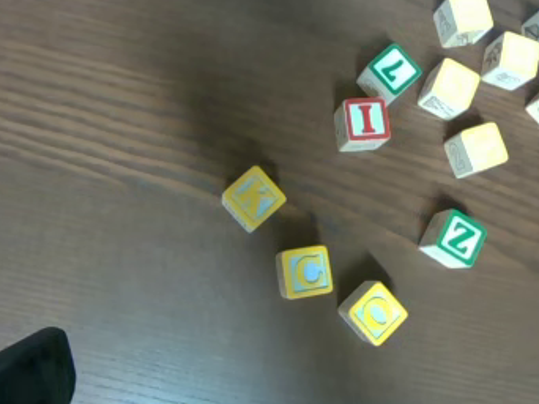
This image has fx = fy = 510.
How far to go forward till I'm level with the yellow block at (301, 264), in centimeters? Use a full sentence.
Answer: Ignoring sideways offset, the yellow block at (301, 264) is ahead of the fingertips along the gripper's axis by 19.6 centimeters.
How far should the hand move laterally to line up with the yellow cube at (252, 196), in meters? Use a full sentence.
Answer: Lining my fingers up with the yellow cube at (252, 196) takes a sideways move of 0.039 meters to the left.
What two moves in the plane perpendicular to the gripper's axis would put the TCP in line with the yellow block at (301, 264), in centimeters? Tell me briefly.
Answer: Move 0.8 centimeters to the left and 11.8 centimeters down.
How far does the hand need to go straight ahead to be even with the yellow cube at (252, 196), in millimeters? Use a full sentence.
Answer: The forward distance from the fingertips along the gripper's pointing direction to the yellow cube at (252, 196) is 216 millimeters.
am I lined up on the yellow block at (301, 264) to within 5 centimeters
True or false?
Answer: False
